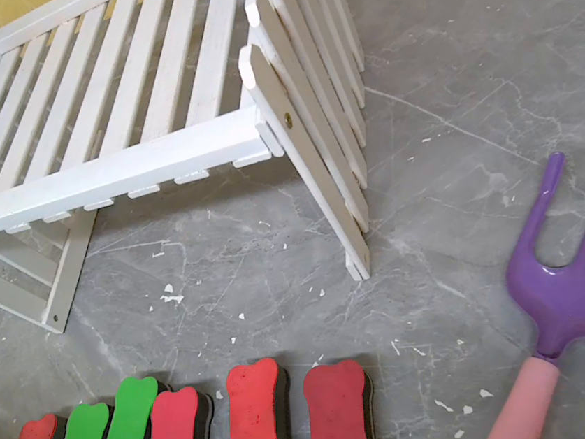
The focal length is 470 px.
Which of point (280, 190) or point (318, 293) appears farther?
point (280, 190)

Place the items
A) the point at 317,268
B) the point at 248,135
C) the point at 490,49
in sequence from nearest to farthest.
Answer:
the point at 248,135 < the point at 317,268 < the point at 490,49

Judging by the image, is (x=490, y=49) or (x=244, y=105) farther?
(x=490, y=49)

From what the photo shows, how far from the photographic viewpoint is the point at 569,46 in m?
0.352

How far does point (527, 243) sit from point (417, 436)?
123 millimetres

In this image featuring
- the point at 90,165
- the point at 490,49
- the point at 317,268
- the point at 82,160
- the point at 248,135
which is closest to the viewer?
the point at 248,135

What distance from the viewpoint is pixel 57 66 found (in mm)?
360

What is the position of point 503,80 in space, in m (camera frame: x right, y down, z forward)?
(0.153, -0.091, 0.359)

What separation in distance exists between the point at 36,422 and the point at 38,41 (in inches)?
11.04

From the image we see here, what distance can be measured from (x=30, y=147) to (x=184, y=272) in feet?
0.448

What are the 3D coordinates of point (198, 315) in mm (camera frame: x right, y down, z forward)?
(-72, 70, 357)

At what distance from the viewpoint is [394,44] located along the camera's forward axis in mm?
425

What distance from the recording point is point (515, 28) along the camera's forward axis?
0.381 meters

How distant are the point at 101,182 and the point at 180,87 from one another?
0.088 meters

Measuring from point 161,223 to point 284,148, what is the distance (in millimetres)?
243

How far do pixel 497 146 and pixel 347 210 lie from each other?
12.0 centimetres

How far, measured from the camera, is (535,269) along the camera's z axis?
26.8 centimetres

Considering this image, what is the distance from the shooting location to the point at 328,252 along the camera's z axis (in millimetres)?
341

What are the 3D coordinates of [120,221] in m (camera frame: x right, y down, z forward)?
(-0.163, 0.004, 0.449)

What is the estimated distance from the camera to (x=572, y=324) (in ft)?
0.802

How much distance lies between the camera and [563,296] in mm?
254

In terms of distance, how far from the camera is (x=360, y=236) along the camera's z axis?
13.25 inches

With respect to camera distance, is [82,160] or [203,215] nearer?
[82,160]
